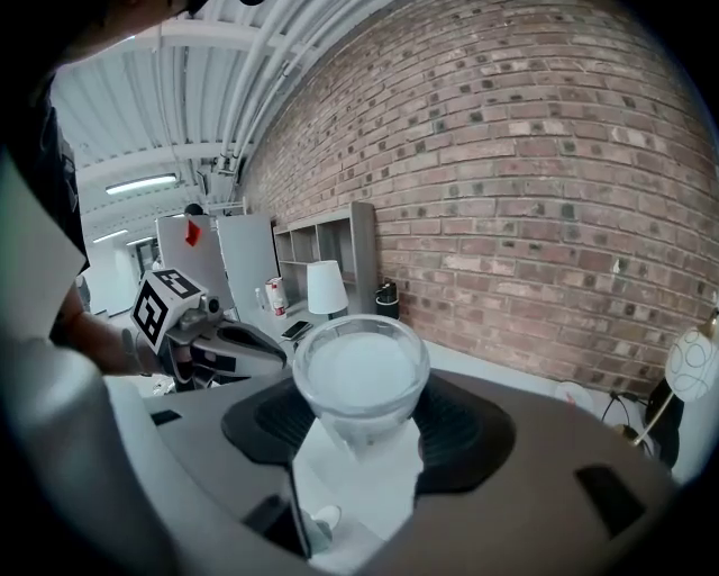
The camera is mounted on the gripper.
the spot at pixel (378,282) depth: 80.3 cm
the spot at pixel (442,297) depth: 60.0 cm
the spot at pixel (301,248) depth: 105.1 cm
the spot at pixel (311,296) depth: 60.6 cm
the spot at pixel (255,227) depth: 139.5 cm
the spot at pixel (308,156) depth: 93.4 cm
